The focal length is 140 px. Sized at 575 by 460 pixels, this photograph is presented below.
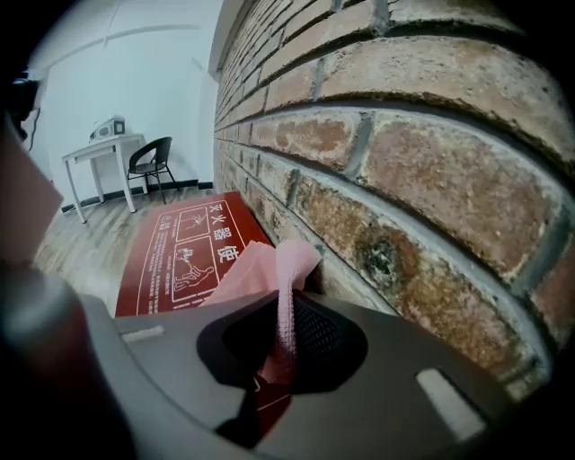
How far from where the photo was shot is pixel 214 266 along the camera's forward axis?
0.427 ft

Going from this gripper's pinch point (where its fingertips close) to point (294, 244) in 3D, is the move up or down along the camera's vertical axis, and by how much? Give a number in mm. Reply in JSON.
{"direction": "up", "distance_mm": 35}

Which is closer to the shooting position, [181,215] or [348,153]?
[348,153]

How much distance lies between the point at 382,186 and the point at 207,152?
191.6cm

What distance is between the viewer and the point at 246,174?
29.5 cm

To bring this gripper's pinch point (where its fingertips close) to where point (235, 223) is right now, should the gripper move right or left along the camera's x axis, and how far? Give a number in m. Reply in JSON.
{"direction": "left", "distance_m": 0.070}

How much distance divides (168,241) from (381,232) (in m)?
0.232

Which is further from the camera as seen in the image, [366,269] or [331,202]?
[331,202]

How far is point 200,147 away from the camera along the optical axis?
1.345 m

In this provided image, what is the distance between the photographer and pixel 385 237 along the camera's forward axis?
7.4 centimetres

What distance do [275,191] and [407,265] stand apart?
0.169m

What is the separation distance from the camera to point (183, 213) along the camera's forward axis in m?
0.203

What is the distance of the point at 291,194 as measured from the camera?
0.156 metres

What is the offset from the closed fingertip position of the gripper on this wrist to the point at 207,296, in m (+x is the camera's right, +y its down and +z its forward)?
(-0.068, 0.014, 0.002)

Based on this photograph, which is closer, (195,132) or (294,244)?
(294,244)

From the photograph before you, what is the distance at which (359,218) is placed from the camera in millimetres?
88

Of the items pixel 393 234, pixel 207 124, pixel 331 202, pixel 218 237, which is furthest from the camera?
pixel 207 124

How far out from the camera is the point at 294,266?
110mm

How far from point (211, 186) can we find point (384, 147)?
6.566 feet

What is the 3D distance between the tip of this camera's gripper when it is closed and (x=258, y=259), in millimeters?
41

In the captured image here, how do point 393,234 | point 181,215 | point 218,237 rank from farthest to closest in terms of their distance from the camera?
point 181,215, point 218,237, point 393,234

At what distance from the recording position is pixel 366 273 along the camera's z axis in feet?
0.292

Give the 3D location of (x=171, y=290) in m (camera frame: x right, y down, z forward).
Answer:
(-0.111, 0.062, 0.098)

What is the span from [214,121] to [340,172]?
1.872 metres

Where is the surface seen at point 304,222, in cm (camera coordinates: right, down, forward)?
(1.8, -0.4, 14.4)

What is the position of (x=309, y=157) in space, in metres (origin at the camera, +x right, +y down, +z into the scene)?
(0.021, -0.065, 0.120)

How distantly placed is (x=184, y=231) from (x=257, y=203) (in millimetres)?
138
